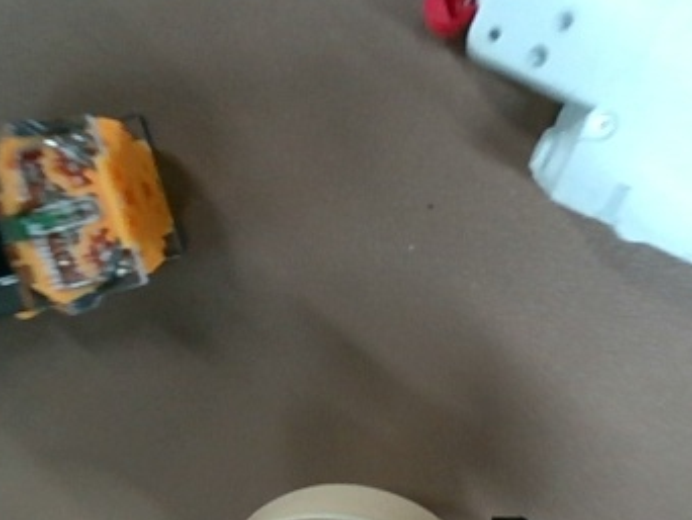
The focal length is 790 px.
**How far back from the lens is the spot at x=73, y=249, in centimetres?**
14.9 cm

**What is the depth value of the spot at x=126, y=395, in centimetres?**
18.3 cm

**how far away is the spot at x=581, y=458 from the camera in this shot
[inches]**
6.8 in

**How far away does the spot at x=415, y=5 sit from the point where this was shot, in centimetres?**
15.5 cm

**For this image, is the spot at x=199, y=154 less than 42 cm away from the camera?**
yes

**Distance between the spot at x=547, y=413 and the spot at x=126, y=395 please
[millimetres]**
96 mm

